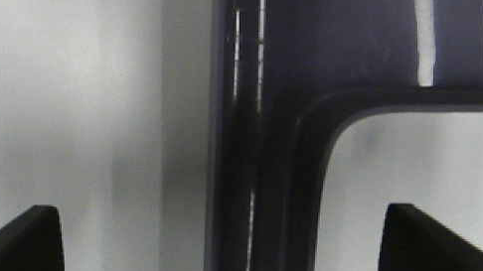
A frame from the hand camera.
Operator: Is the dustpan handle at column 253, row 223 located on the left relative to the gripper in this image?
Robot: No
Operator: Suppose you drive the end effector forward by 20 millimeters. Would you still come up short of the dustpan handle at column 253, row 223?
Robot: Yes
